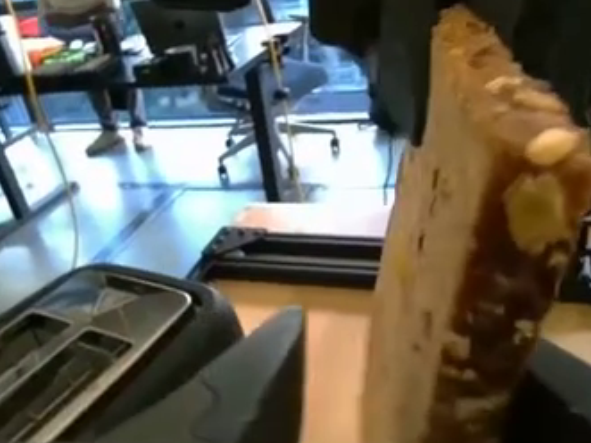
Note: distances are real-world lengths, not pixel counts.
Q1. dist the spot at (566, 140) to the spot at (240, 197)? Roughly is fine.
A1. 109 inches

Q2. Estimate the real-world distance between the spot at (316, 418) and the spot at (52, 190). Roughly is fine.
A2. 116 inches

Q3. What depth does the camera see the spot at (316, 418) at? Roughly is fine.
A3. 18 inches

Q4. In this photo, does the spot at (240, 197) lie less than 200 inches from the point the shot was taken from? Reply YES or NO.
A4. YES

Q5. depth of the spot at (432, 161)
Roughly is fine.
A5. 4 inches

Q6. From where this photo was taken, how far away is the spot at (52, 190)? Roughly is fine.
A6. 122 inches

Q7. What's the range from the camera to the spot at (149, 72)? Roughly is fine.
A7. 77 inches

